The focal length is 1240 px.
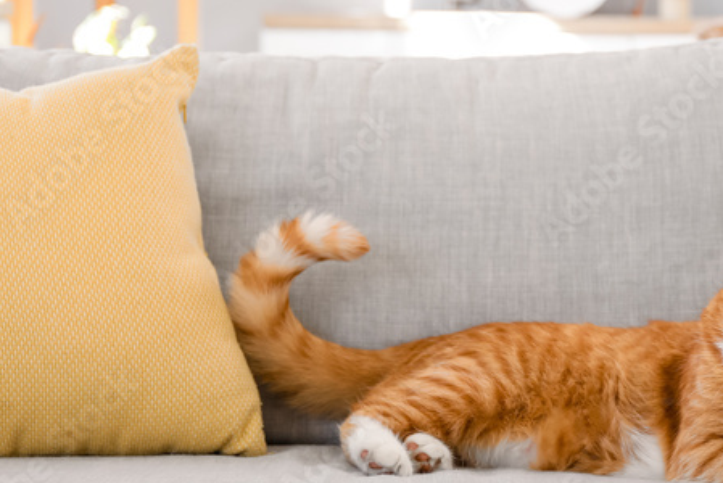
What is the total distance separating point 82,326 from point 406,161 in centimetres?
43

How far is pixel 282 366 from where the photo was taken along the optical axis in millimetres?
1372

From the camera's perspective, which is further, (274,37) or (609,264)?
(274,37)

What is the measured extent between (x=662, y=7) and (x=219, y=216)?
109 inches

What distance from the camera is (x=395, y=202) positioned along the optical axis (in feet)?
4.76

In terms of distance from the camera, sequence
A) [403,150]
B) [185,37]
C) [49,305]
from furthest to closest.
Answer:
[185,37] → [403,150] → [49,305]

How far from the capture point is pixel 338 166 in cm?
147

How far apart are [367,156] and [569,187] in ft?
0.79

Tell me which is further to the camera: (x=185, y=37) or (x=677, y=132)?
(x=185, y=37)

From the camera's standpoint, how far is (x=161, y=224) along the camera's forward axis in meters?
1.30

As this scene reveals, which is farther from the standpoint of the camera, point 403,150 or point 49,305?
point 403,150

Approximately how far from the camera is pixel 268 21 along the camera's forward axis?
3728 millimetres

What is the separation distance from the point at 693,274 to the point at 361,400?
0.41 m

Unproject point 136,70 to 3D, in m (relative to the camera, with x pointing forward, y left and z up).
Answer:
(1.39, 0.25, 0.19)

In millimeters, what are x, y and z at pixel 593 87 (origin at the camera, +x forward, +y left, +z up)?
(1493, -283, 188)

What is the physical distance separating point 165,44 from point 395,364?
9.83 feet

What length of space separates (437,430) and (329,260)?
233mm

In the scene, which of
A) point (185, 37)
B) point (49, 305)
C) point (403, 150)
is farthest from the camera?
point (185, 37)

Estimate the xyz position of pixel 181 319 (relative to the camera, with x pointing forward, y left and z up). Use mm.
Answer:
(1262, 179, -78)

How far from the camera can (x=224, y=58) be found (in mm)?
1585

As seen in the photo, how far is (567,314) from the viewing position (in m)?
1.41

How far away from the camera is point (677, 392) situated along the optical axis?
4.15 ft

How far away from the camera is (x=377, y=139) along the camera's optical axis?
1.48 metres
